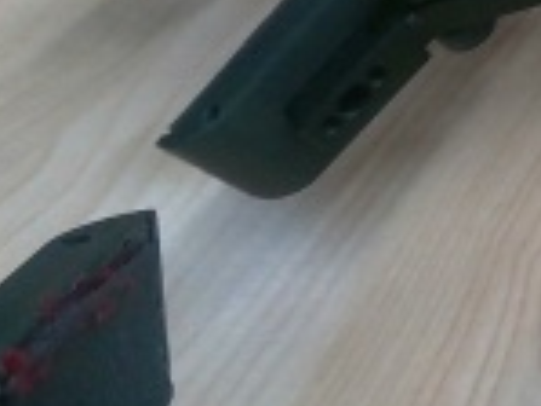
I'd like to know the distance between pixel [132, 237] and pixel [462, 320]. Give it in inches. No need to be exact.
Around 4 in
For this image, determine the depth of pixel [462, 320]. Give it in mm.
Around 168 mm
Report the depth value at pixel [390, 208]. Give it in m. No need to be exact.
Around 0.19 m
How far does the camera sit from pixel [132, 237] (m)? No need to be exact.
Around 0.09 m
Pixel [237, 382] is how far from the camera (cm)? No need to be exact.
Around 16 cm
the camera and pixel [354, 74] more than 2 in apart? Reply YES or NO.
YES
